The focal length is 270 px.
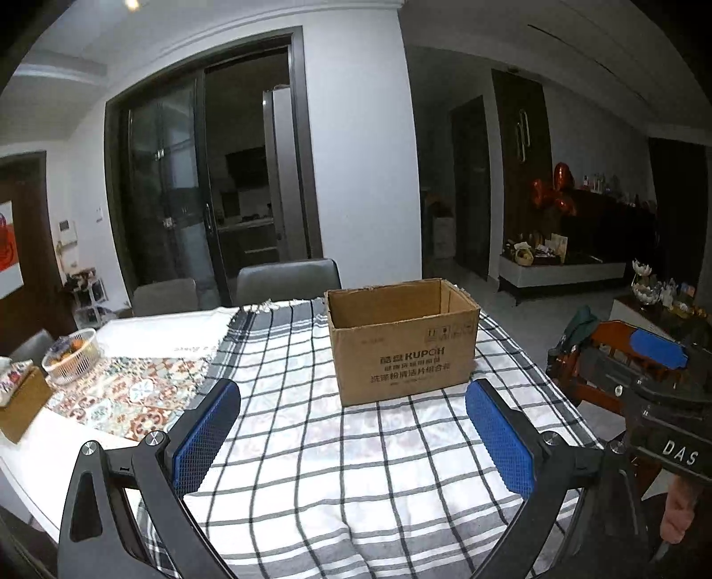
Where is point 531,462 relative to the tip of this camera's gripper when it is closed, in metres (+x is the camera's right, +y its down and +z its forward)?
(0.052, 0.012, -0.073)

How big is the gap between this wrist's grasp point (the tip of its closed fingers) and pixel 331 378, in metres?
0.40

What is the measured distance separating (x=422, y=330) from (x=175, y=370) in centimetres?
57.2

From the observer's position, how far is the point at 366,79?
3.872ft

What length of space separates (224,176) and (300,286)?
10.827 ft

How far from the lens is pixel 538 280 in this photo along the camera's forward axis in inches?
83.20

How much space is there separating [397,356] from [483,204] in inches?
114.23

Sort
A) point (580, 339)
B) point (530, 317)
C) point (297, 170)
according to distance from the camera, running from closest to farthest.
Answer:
point (580, 339) → point (297, 170) → point (530, 317)

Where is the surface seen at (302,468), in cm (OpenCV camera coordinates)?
(-7.0, 23.0, 32.7)

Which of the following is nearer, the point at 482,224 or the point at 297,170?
the point at 297,170

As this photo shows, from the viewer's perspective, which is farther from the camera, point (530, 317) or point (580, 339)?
point (530, 317)

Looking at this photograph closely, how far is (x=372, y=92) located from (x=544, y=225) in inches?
84.56

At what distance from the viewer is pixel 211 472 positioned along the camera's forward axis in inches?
12.15

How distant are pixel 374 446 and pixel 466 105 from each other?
11.523ft

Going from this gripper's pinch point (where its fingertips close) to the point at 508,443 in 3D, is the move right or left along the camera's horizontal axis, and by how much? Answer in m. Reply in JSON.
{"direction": "right", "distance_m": 0.052}

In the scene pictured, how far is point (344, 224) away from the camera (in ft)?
5.04

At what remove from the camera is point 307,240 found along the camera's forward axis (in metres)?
1.63

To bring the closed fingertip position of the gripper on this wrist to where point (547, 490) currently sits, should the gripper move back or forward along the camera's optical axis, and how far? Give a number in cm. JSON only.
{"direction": "back", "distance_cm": 8.6}

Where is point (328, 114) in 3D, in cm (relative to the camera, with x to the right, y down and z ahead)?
(-13.8, -105.5, 126.4)

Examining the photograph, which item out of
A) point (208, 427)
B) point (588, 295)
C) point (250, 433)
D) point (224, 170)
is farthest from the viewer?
point (224, 170)

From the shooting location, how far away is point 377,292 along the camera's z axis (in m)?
0.51

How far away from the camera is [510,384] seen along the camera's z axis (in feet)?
1.41

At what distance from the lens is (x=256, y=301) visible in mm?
907

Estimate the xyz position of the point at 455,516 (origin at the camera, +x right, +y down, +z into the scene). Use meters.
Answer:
(0.121, 0.253, 0.235)

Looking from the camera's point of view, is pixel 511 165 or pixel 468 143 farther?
pixel 468 143

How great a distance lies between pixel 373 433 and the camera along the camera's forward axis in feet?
1.25

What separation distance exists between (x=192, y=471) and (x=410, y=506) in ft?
0.98
